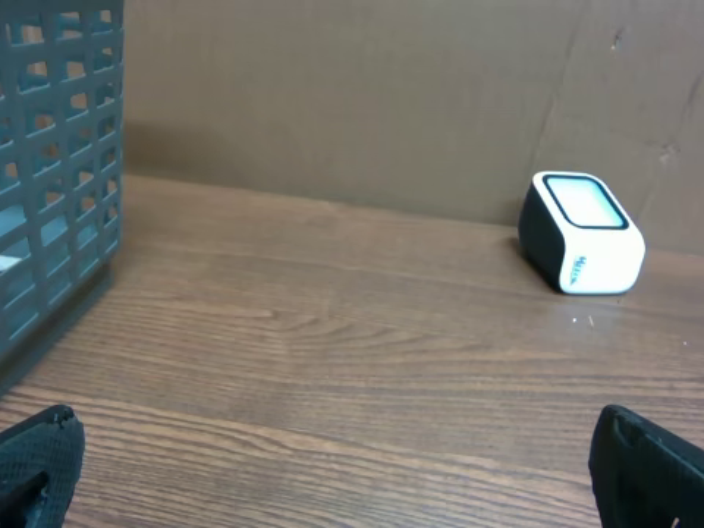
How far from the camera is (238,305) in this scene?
1.329ft

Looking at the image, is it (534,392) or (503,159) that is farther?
(503,159)

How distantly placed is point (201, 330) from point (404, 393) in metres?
0.163

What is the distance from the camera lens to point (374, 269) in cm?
48.7

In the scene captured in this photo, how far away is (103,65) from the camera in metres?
0.303

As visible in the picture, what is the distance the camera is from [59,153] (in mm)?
275

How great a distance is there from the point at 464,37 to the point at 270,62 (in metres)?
0.223

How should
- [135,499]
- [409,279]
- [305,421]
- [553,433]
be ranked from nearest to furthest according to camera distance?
[135,499], [305,421], [553,433], [409,279]

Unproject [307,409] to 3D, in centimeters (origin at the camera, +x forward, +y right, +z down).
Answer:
(31.4, -3.0, 9.7)

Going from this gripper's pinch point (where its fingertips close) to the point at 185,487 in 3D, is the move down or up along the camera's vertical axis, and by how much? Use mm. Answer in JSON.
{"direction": "down", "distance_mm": 89}

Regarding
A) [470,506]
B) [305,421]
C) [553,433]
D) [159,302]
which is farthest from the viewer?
[159,302]

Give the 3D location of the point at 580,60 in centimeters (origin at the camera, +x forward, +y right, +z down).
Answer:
(52.7, 24.8, -22.1)

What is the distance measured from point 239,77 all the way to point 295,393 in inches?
16.32

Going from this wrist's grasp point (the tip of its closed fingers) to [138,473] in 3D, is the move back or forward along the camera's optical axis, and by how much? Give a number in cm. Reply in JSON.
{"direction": "forward", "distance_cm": 16.3}

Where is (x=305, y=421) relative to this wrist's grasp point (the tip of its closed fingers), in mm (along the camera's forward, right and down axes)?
(211, -25, 68)

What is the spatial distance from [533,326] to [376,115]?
1.012ft

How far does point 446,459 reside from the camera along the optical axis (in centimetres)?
29.6

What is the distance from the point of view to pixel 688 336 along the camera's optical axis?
0.448m

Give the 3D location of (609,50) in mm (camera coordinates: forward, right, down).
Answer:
(520, 275, -229)

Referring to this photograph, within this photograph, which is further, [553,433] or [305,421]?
[553,433]

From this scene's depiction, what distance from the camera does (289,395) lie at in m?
0.324

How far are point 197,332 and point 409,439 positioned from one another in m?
0.180

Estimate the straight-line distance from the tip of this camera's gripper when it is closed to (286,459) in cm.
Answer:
20.5

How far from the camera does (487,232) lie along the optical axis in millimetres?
599

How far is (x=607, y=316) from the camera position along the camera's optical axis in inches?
18.17

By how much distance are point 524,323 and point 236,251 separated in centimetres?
28.6

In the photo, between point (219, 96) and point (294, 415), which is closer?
point (294, 415)
